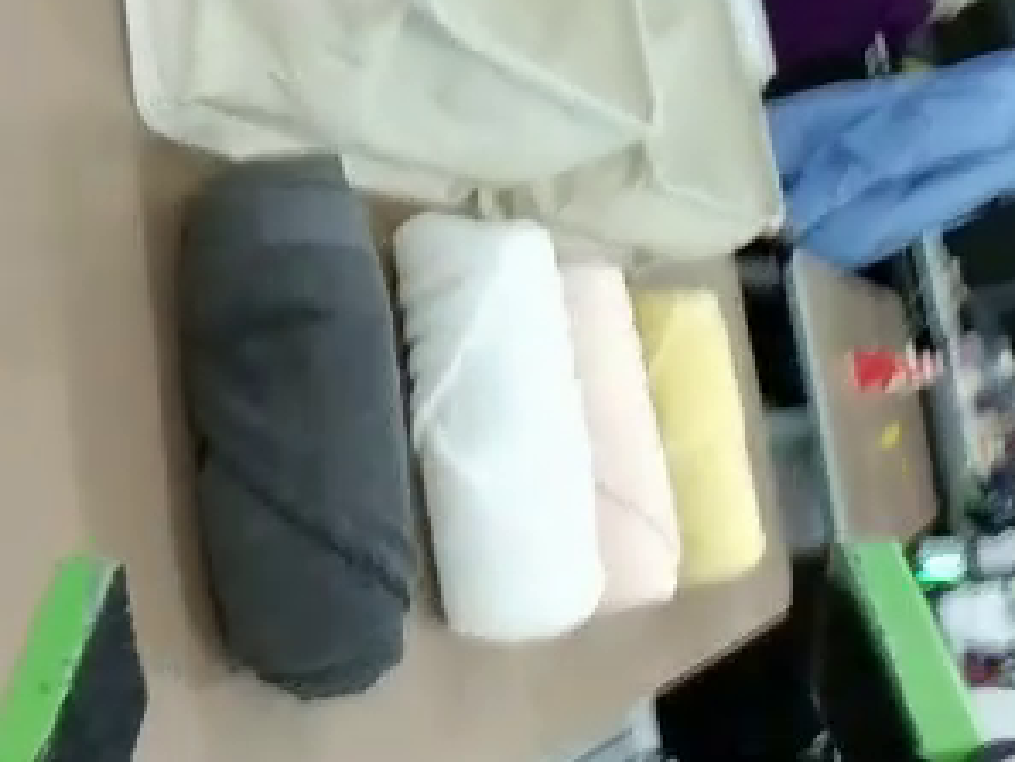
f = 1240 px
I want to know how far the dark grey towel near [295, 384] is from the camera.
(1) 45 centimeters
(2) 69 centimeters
1
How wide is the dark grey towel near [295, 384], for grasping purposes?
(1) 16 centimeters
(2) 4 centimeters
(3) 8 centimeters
3
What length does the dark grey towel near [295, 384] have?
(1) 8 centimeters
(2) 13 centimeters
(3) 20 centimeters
3
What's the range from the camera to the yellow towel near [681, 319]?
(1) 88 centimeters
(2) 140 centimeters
1
